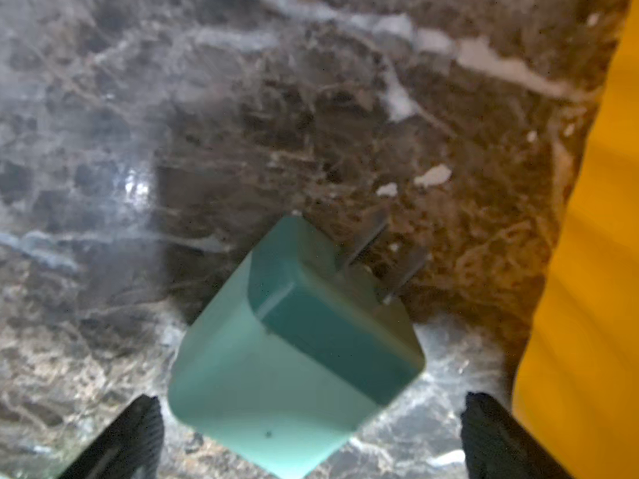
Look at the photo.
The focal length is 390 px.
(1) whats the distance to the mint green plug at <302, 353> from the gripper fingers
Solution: 2.7 cm
